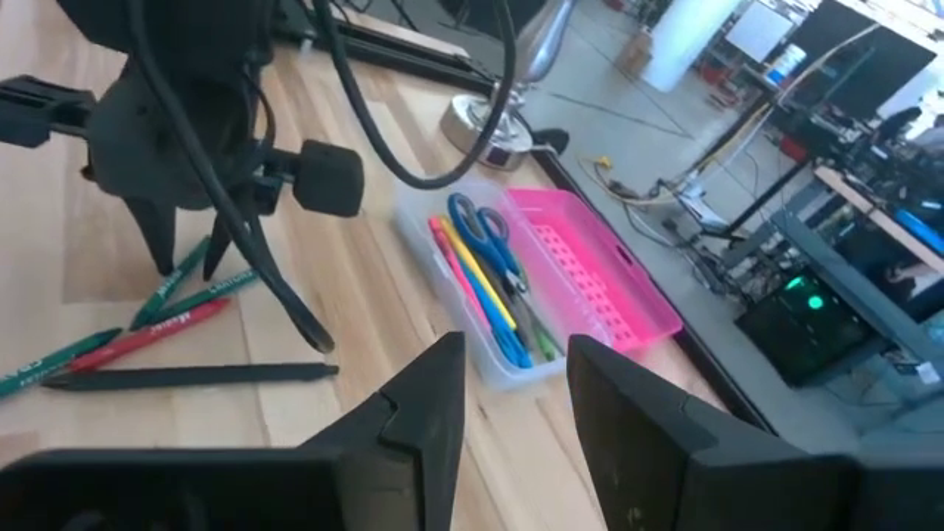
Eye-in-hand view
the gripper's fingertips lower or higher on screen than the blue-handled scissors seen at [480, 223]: lower
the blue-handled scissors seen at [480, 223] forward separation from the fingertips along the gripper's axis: 36.2 cm
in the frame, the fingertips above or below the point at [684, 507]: above
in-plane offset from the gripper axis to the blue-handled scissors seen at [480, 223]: 0.4 cm to the left, then 6.8 cm down
